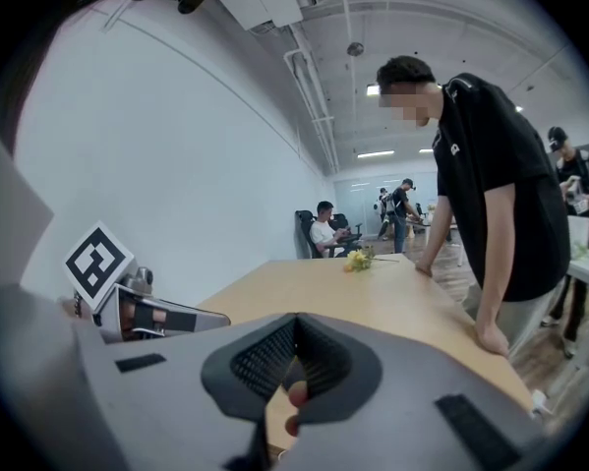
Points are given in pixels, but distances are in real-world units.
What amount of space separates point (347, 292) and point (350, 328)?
0.531 m

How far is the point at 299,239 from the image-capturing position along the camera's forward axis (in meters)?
2.008

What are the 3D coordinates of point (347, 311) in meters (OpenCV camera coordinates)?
(0.169, 0.243, 0.428)

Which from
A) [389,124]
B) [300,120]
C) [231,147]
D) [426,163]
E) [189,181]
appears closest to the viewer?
[189,181]

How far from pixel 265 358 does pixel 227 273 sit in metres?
0.846

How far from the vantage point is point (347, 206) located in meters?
4.837

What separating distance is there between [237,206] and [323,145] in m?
3.072

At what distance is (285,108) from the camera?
1.935m

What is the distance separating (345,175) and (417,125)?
2.789 metres

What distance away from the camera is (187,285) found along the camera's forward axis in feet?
1.879

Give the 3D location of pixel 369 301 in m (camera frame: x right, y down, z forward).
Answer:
(0.257, 0.227, 0.453)

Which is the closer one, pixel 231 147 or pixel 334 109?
pixel 231 147

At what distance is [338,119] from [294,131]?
72.70 inches

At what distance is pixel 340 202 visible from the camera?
4.910m

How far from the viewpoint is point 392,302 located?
0.413 metres

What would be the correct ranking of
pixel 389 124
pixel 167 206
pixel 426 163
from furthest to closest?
pixel 426 163, pixel 389 124, pixel 167 206

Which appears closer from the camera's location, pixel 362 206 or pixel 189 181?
pixel 189 181

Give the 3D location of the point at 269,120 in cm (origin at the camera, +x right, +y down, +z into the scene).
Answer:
(-28.5, -131.5, 144.8)

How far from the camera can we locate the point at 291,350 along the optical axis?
0.302 ft

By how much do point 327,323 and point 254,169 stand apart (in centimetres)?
128.9

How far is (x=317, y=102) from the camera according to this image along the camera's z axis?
186.4 centimetres

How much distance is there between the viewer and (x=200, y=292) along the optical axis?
625 mm

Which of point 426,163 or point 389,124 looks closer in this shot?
point 389,124
